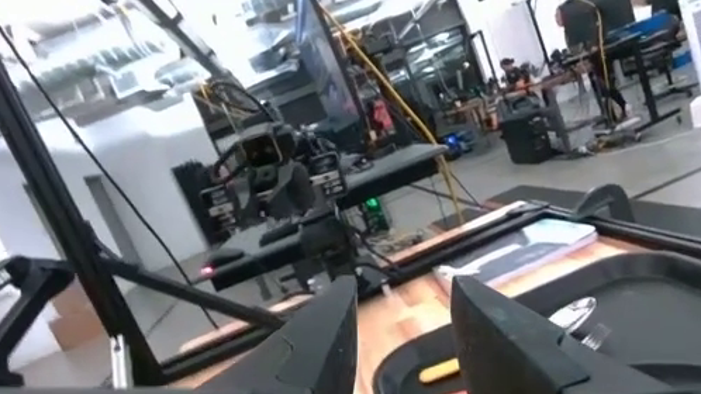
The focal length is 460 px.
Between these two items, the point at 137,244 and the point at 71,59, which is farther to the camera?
the point at 137,244

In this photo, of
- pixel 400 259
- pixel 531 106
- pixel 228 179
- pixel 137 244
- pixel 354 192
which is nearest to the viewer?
pixel 228 179

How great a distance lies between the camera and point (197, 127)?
5.273 metres

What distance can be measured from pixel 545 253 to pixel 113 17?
4.506 m

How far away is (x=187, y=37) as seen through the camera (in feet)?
10.813

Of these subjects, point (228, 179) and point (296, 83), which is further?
point (296, 83)

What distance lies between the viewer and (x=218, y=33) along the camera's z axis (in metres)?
4.850

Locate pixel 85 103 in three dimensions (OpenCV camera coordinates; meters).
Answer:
(-2.659, -0.935, 4.684)

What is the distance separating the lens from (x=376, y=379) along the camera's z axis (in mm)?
470

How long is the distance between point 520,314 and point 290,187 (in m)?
0.482

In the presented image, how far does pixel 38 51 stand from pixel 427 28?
390.9 cm

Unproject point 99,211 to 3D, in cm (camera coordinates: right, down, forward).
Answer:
(-281.2, 17.1, 518.6)

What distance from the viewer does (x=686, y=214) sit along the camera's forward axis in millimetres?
2344

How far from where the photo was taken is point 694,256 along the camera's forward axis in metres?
0.479

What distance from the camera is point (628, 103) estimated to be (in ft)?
14.950

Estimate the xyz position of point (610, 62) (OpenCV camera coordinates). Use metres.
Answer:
(2.391, -1.234, 4.120)

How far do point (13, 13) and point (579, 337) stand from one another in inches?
183.88

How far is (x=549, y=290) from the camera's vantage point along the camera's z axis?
1.697 ft

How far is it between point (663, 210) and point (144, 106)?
193.49 inches

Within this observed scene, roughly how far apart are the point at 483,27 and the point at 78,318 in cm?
545.4

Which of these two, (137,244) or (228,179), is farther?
(137,244)

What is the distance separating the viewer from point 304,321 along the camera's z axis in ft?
0.255

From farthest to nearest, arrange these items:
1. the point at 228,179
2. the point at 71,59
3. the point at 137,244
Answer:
the point at 137,244, the point at 71,59, the point at 228,179
